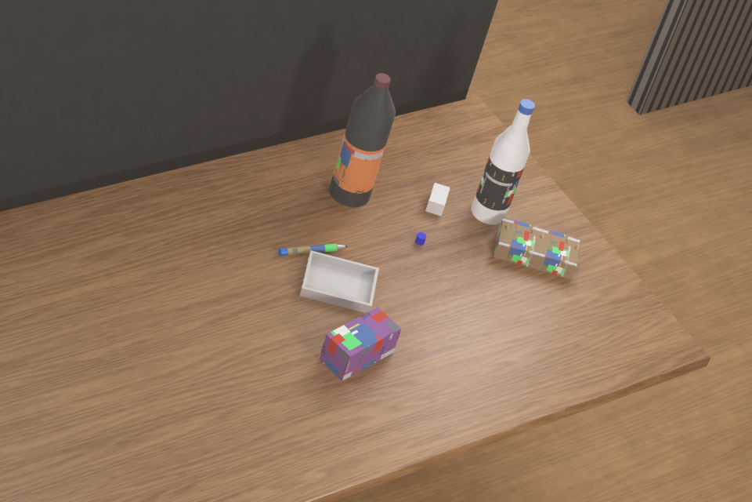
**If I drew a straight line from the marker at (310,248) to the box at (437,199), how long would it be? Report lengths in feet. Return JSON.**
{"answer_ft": 1}

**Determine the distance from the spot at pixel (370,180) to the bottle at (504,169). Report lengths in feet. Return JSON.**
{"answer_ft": 1}

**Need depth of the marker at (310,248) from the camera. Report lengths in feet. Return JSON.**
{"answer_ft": 13}

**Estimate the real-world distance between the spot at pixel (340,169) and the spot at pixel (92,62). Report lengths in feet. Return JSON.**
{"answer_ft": 2}

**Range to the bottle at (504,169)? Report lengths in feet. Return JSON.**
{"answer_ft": 13}

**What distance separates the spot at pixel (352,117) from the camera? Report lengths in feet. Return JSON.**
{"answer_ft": 13}

